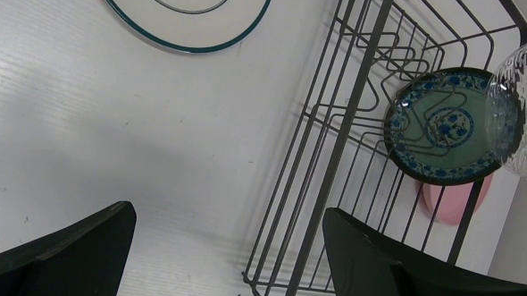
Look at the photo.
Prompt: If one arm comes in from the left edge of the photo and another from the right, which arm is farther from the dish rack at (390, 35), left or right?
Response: left

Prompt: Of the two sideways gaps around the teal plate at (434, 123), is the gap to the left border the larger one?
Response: yes

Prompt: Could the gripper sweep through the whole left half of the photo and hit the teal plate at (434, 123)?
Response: no

